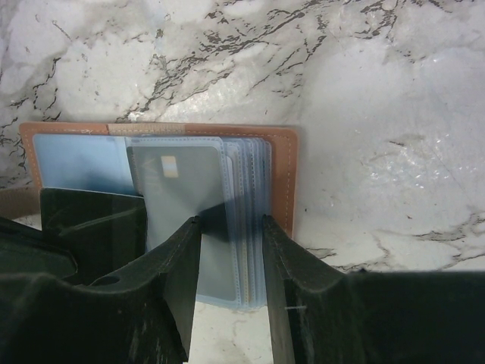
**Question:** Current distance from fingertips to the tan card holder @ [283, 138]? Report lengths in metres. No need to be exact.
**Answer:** 0.05 m.

